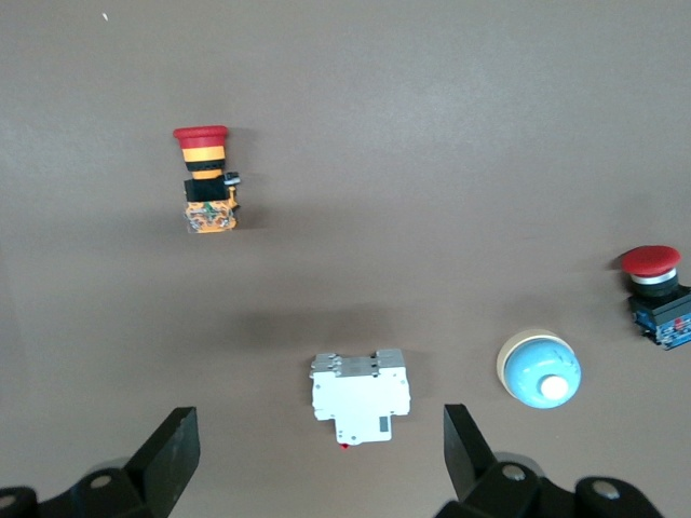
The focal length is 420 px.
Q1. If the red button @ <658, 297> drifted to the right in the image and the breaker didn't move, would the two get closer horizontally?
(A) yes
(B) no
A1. (B) no

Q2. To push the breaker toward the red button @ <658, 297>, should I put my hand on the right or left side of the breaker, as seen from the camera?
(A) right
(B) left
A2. (B) left

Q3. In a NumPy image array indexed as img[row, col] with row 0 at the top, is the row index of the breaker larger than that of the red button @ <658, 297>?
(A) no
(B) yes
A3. (B) yes

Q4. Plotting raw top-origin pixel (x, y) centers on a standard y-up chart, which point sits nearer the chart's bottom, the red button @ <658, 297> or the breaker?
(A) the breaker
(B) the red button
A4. (B) the red button

